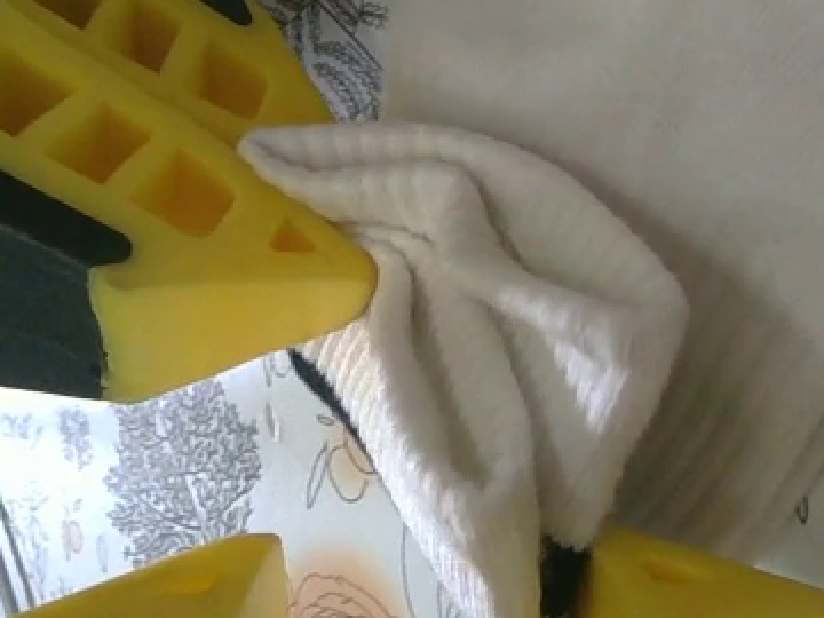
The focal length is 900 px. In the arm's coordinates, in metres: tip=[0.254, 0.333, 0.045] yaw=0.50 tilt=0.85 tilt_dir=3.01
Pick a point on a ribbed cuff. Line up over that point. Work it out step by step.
Ribbed cuff: pixel (481, 303)
Where the gripper would land: (455, 562)
Error right in the picture ~ -0.003 m
Error up in the picture ~ 0.027 m
Picture right, in the arm's axes = (cos(yaw), sin(yaw)) = (cos(0.50), sin(0.50)) = (0.878, 0.479)
Picture up, in the arm's axes = (-sin(yaw), cos(yaw)) = (-0.479, 0.878)
Move = error right * picture right + error up * picture up = -0.003 * (0.878, 0.479) + 0.027 * (-0.479, 0.878) = (-0.016, 0.022) m
Target = tip + move = (0.254, 0.333) + (-0.016, 0.022) = (0.238, 0.355) m
Distance to move = sqrt((-0.016)**2 + 0.022**2) = 0.027 m
Lined up to begin with (within 0.02 m)? 0.027 >= 0.02, so no
